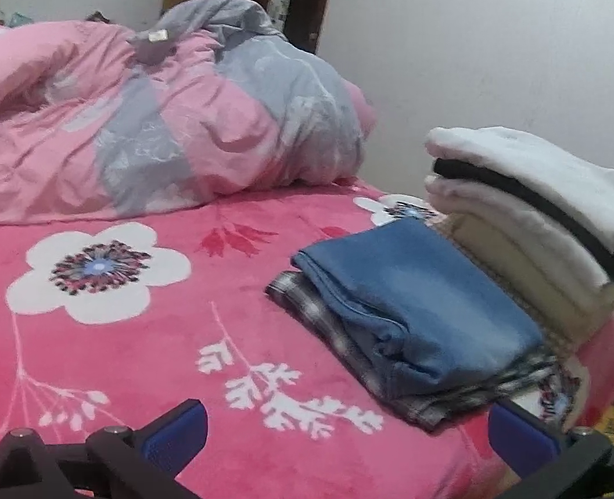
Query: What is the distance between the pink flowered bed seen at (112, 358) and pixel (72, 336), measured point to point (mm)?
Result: 62 mm
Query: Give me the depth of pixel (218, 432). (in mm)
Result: 311 mm
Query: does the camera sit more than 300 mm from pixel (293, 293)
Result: yep
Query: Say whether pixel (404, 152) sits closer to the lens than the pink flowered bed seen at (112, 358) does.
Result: nope
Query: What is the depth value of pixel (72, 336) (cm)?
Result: 39.2 cm
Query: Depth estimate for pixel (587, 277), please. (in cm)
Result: 40.4 cm
